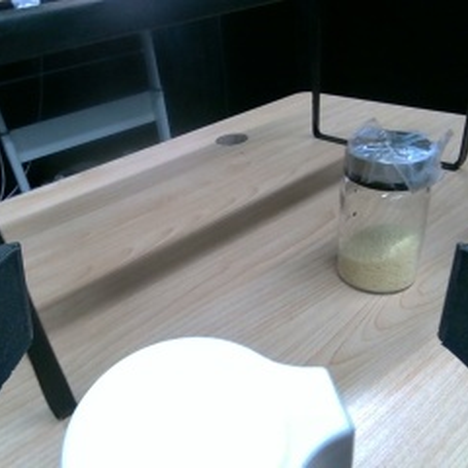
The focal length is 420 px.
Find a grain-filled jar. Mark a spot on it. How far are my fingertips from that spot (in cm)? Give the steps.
Where the fingertips would meet: at (230, 259), depth ≈ 11.2 cm
Grain-filled jar: at (392, 158), depth ≈ 25.9 cm
Forward = object depth − fingertip depth = 25.9 − 11.2 = 14.7 cm
Right of the fingertips ≈ 11.4 cm
Down from the fingertips ≈ -5.3 cm
Straight-line distance = √(forward² + right² + down²) = √(14.7² + 11.4² + (-5.3)²) = 19.3 cm
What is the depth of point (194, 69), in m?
2.166
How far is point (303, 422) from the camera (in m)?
0.100
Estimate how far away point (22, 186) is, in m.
1.831
